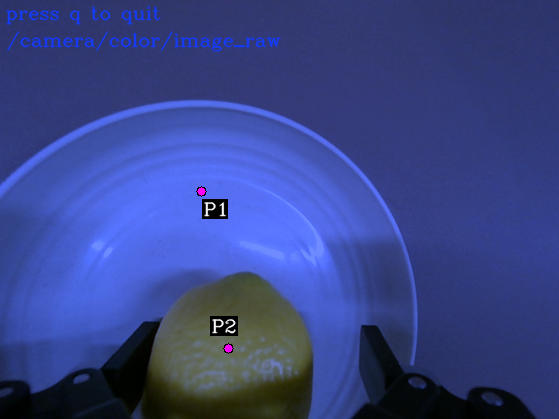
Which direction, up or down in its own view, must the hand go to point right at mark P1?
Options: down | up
up
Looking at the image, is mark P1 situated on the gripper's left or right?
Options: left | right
left
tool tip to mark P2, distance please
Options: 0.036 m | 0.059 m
0.059 m
